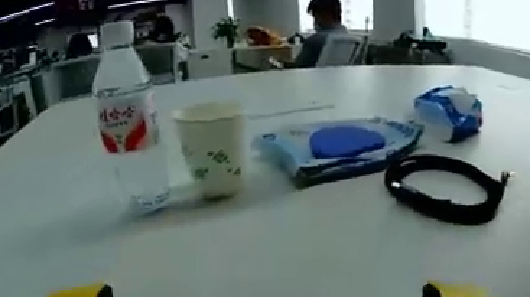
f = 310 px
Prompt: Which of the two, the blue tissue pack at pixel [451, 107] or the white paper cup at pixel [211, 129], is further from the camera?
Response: The blue tissue pack.

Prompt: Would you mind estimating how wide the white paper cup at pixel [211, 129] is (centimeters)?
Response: 5.9 centimeters.

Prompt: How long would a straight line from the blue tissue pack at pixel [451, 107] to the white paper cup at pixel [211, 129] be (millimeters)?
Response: 379 millimeters.

